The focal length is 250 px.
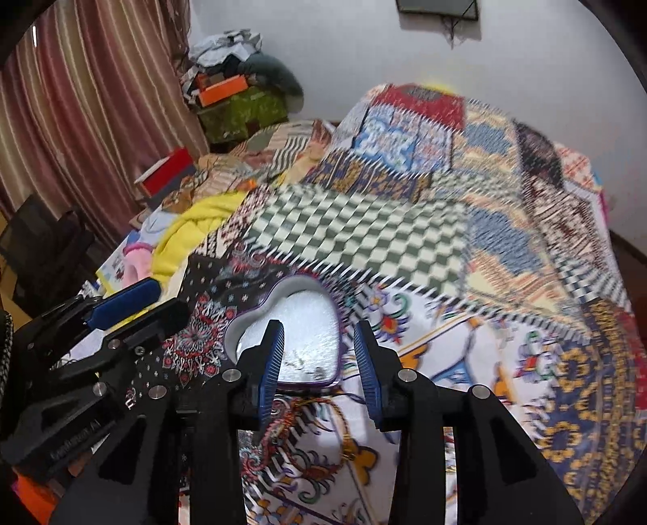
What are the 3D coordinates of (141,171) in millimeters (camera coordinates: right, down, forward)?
(-1159, -635, 1281)

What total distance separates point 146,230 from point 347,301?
0.738 metres

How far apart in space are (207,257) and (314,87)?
1.515 m

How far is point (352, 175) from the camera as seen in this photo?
0.443 metres

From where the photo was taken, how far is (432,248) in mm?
222

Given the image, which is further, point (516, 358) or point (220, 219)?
point (220, 219)

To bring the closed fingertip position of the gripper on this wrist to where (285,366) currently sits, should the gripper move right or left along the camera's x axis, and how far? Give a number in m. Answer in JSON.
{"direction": "left", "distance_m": 0.024}

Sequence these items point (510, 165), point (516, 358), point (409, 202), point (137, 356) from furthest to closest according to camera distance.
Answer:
point (510, 165), point (409, 202), point (516, 358), point (137, 356)

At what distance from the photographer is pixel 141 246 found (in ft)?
1.780

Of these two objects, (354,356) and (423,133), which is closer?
(354,356)

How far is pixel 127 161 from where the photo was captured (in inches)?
45.77

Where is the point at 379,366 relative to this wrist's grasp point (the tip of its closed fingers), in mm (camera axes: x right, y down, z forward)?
(22, 0, -46)

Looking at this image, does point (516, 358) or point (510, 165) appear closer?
point (516, 358)

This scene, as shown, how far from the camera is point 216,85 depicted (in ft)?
3.425

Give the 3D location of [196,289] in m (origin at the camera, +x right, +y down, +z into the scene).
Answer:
(-0.147, 0.028, 0.286)

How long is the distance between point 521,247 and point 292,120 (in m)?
1.774

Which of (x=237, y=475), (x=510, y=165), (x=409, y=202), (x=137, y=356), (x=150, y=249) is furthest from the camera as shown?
(x=150, y=249)

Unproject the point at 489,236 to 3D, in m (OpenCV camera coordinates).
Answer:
(0.198, -0.035, 0.233)

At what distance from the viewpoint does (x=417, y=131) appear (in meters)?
0.472

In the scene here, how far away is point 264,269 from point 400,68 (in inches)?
53.63

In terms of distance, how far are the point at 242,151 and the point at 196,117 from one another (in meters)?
0.818

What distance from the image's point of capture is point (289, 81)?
123.2 centimetres

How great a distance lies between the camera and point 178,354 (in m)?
0.217

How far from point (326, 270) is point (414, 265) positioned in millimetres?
85

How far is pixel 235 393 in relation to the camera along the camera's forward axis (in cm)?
7.0

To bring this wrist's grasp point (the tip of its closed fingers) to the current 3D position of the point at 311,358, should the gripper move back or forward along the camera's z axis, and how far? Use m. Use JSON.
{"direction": "forward", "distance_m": 0.051}

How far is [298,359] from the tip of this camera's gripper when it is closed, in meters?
0.065
